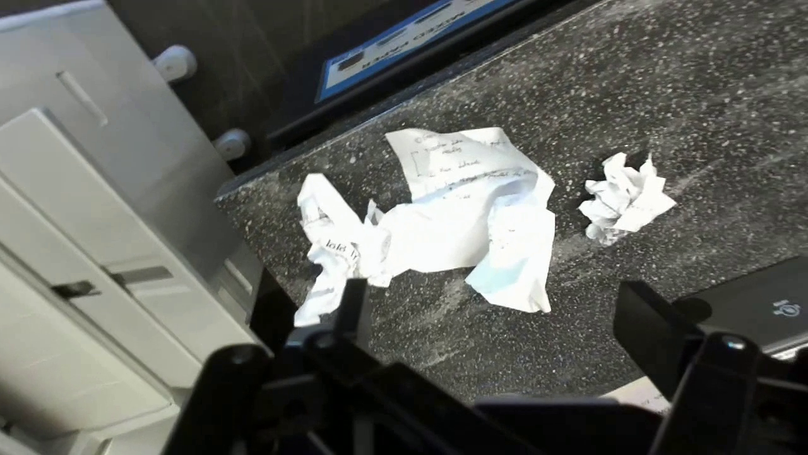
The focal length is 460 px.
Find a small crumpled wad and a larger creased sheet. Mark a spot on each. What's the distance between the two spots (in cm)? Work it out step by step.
Small crumpled wad: pixel (625, 201), depth ~ 42.9 cm
Larger creased sheet: pixel (442, 234), depth ~ 40.1 cm
Gap across the image ~ 17.4 cm
Depth gap = 42.9 - 40.1 = 2.8 cm
Distance = sqrt(gap across the image**2 + depth gap**2) = sqrt(17.4**2 + 2.8**2) = 17.6 cm
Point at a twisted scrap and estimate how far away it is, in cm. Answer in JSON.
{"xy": [338, 243], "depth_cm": 37.4}
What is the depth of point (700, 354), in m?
0.11
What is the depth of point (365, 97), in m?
0.56
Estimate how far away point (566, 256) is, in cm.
48.2
